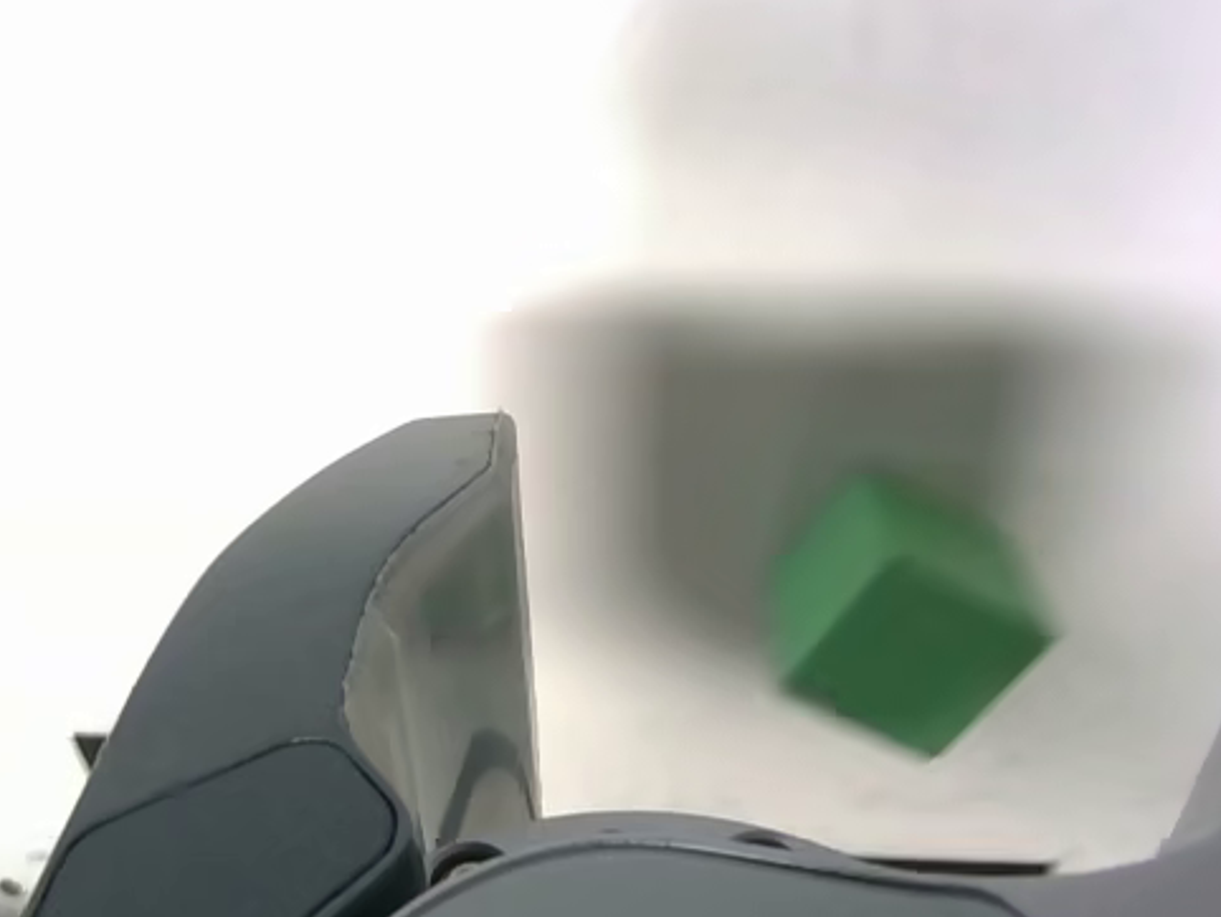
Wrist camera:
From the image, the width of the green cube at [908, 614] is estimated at 0.051 m.
